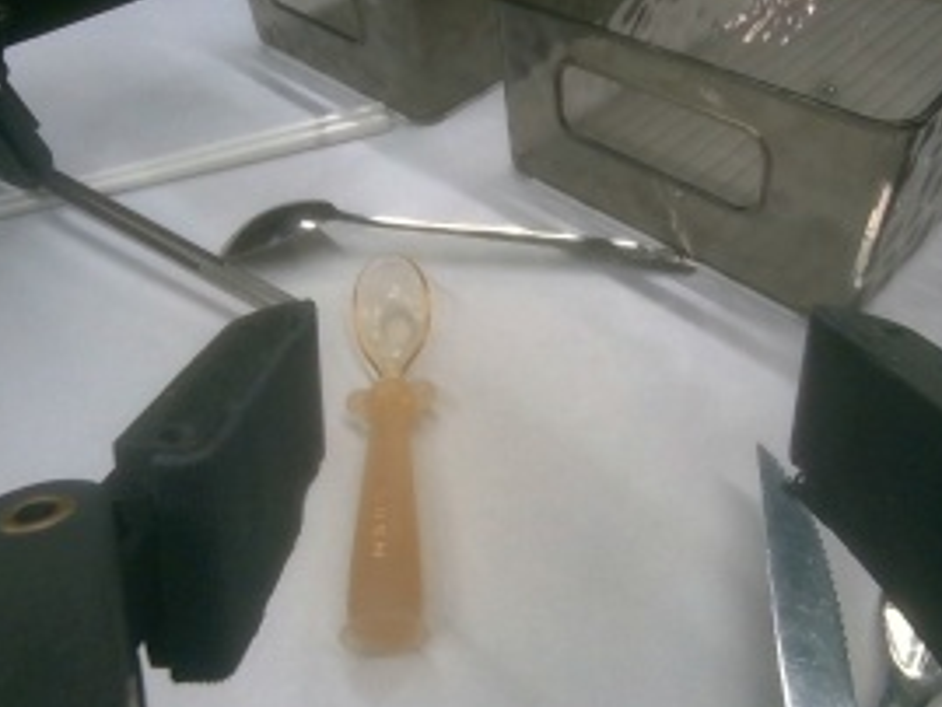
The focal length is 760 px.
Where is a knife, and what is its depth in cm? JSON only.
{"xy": [807, 607], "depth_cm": 16.9}
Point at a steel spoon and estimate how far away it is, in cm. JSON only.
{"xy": [295, 218], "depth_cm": 31.0}
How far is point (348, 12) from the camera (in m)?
0.346
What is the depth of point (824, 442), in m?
0.094
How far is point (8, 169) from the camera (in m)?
0.317
